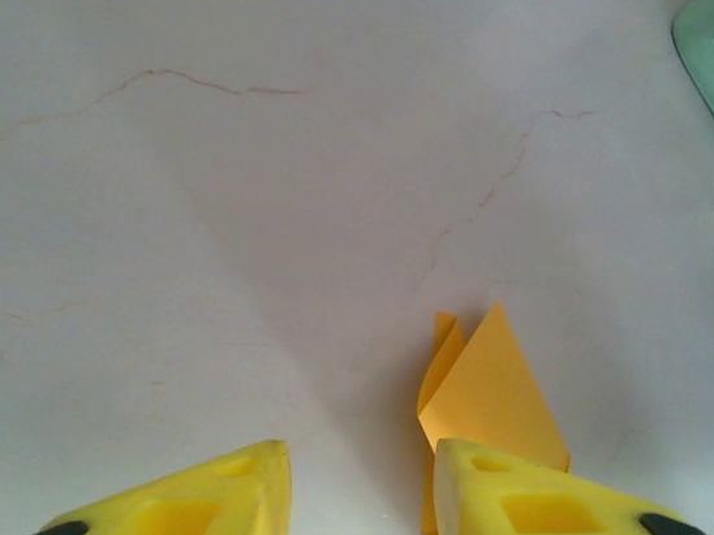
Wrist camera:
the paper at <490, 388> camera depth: 253 mm
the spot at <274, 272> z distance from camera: 223 mm
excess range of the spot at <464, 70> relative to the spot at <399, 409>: 74 mm
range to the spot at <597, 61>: 386 mm
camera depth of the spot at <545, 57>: 355 mm
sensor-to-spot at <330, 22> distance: 270 mm
